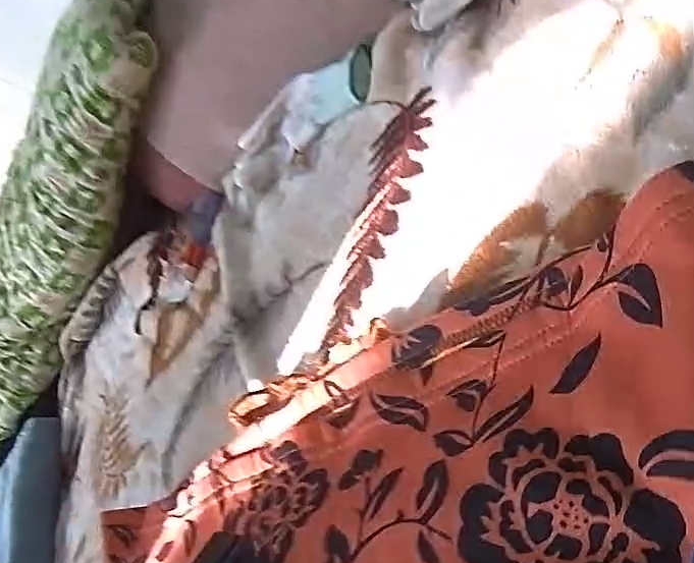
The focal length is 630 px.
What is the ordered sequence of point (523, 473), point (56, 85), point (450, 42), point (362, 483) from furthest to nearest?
point (56, 85) → point (450, 42) → point (362, 483) → point (523, 473)

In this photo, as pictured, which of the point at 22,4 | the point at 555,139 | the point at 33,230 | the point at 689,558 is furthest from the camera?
the point at 22,4

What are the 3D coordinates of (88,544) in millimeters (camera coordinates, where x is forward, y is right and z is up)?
(579, -284, -260)

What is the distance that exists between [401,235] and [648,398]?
21.8 centimetres

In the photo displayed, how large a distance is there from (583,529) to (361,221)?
275 millimetres

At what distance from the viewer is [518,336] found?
9.32 inches

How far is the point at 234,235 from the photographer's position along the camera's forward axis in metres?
0.566

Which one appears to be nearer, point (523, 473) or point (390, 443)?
point (523, 473)

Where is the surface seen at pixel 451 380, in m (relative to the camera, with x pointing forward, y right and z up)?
(0.256, 0.044, -0.041)

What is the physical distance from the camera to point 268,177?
56.9 cm

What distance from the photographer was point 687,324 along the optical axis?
0.163 meters

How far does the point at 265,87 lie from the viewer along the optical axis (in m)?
0.589

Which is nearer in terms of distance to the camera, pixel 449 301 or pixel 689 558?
pixel 689 558

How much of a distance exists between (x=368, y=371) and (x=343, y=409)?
2.3cm

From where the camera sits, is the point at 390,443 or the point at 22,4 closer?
the point at 390,443

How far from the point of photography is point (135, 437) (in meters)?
0.577

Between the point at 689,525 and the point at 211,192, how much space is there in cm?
58.5

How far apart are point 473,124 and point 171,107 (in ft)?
1.296

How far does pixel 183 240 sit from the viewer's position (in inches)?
25.63

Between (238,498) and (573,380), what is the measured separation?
0.737 feet

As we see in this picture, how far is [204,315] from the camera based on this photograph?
1.822ft

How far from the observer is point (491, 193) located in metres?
0.325

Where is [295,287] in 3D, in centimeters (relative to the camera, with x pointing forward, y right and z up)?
(44.3, -3.7, -0.4)
